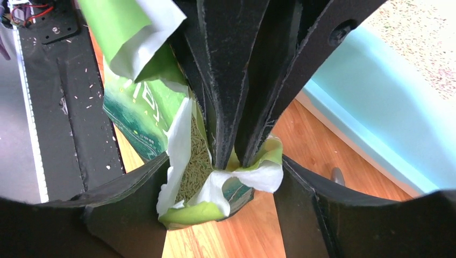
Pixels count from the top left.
- what's the forward distance to the litter box seen at (368,94) from the fingertips along the gripper's pointing direction
- 77 millimeters
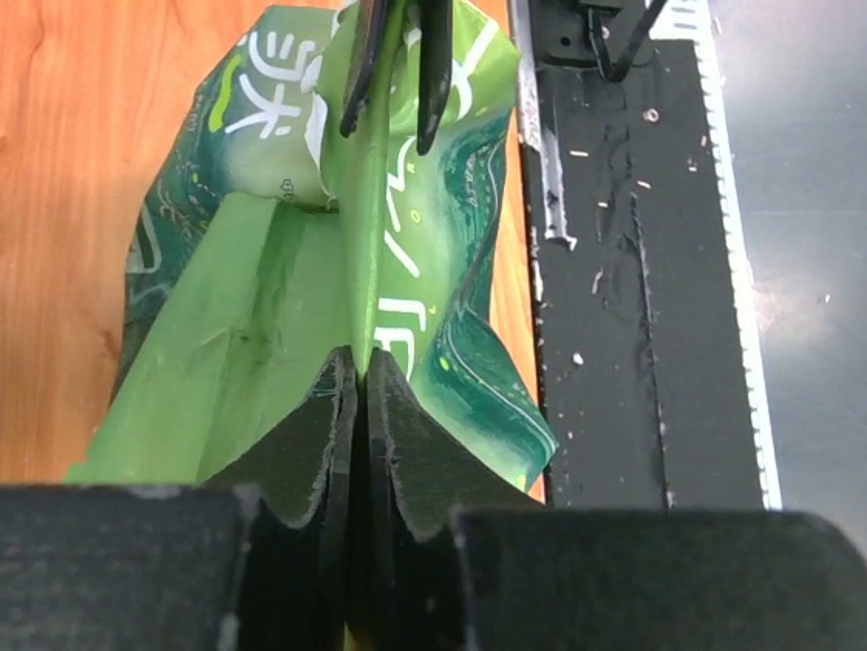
- what's the forward distance to the green litter bag seen at (312,249) from the fingertips along the gripper's pointing direction
- 36 millimeters
